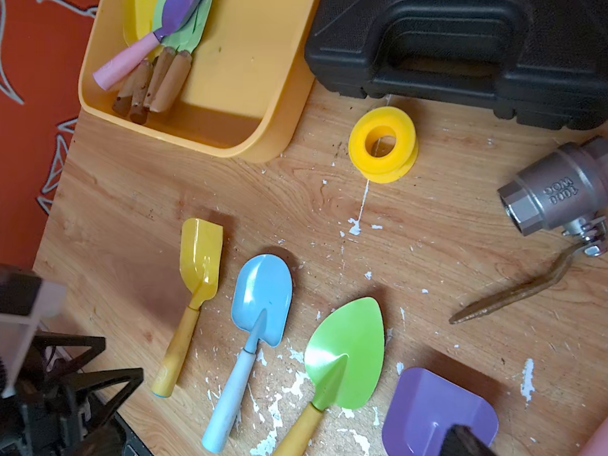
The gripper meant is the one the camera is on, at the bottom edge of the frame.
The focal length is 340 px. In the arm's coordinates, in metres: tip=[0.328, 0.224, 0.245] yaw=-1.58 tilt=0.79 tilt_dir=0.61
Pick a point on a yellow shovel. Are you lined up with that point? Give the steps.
Yellow shovel: at (199, 267)
Going straight down, the gripper lands at: (417, 355)
Error right in the image ≈ -0.243 m
Error up in the image ≈ 0.082 m
Image right, in the arm's axes = (cos(yaw), sin(yaw)) = (cos(-1.58), sin(-1.58)) = (-0.009, -1.000)
Image up, in the arm's axes = (-sin(yaw), cos(yaw)) = (1.000, -0.009)
Move = error right × image right + error up × image up = -0.243 × (-0.009, -1.000) + 0.082 × (1.000, -0.009) = (0.084, 0.242) m
Goal = tip + move = (0.328, 0.224) + (0.084, 0.242) = (0.412, 0.466) m
Distance to move = √(0.084² + 0.242²) = 0.256 m
Lined up (within 0.02 m)? 0.256 ≥ 0.02, so no
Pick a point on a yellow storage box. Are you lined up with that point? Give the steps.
Yellow storage box: at (257, 63)
Going straight down, the gripper lands at: (417, 355)
Error right in the image ≈ -0.168 m
Error up in the image ≈ 0.310 m
Image right, in the arm's axes = (cos(yaw), sin(yaw)) = (cos(-1.58), sin(-1.58)) = (-0.009, -1.000)
Image up, in the arm's axes = (-sin(yaw), cos(yaw)) = (1.000, -0.009)
Move = error right × image right + error up × image up = -0.168 × (-0.009, -1.000) + 0.310 × (1.000, -0.009) = (0.312, 0.165) m
Goal = tip + move = (0.328, 0.224) + (0.312, 0.165) = (0.640, 0.389) m
Distance to move = √(0.312² + 0.165²) = 0.353 m
Lined up (within 0.02 m)? 0.353 ≥ 0.02, so no
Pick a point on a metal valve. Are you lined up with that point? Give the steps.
Metal valve: at (565, 189)
Going straight down, the gripper lands at: (417, 355)
Error right in the image ≈ 0.101 m
Error up in the image ≈ 0.109 m
Image right, in the arm's axes = (cos(yaw), sin(yaw)) = (cos(-1.58), sin(-1.58)) = (-0.009, -1.000)
Image up, in the arm's axes = (-sin(yaw), cos(yaw)) = (1.000, -0.009)
Move = error right × image right + error up × image up = 0.101 × (-0.009, -1.000) + 0.109 × (1.000, -0.009) = (0.108, -0.102) m
Goal = tip + move = (0.328, 0.224) + (0.108, -0.102) = (0.436, 0.122) m
Distance to move = √(0.108² + (-0.102)²) = 0.149 m
Lined up (within 0.02 m)? 0.149 ≥ 0.02, so no
